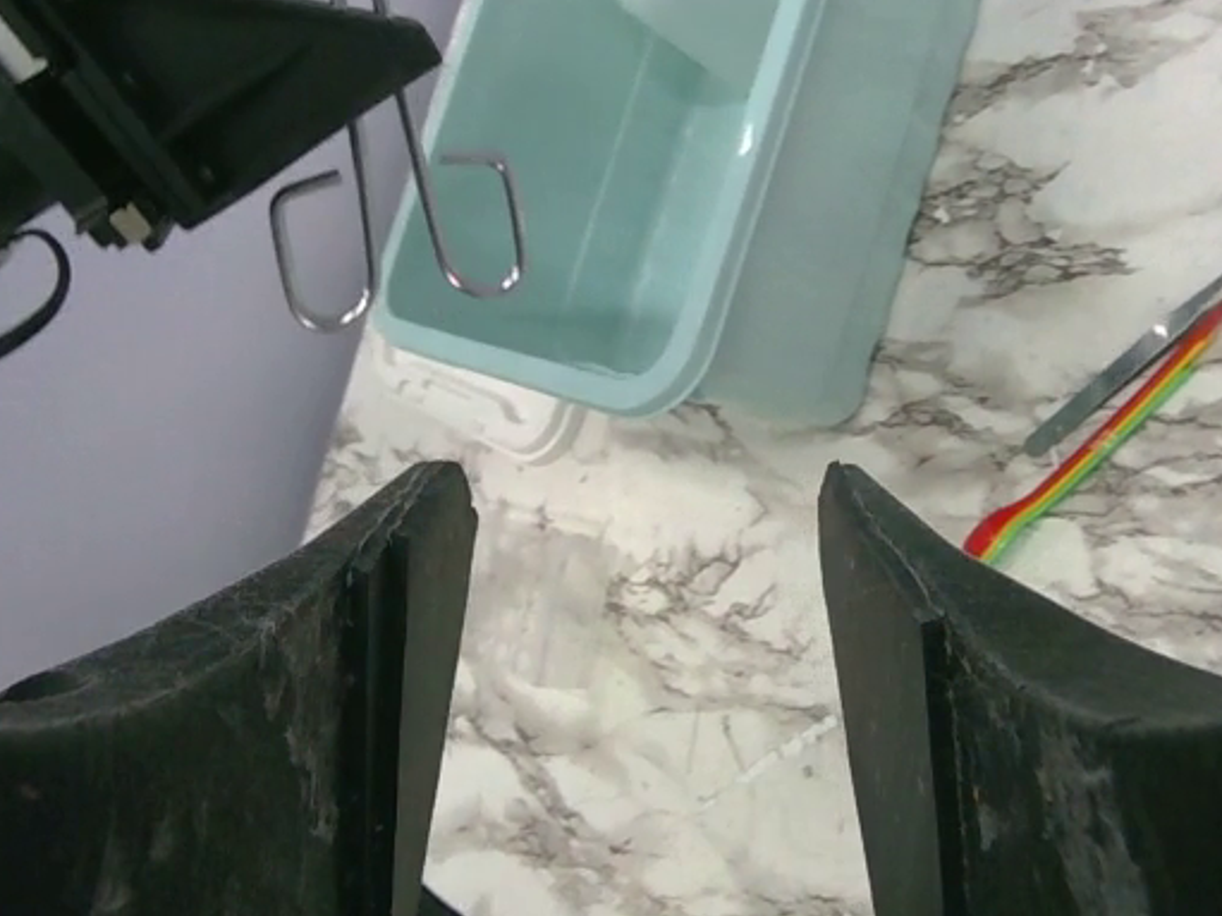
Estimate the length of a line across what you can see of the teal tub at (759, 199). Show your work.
Physical span ~ 22.9 cm
Opposite edges: (470, 11), (933, 148)
Apparent span = sqrt((933 - 470)**2 + (148 - 11)**2) = 483 px
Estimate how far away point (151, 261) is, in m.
0.710
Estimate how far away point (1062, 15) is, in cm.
45.6
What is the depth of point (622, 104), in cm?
56.4
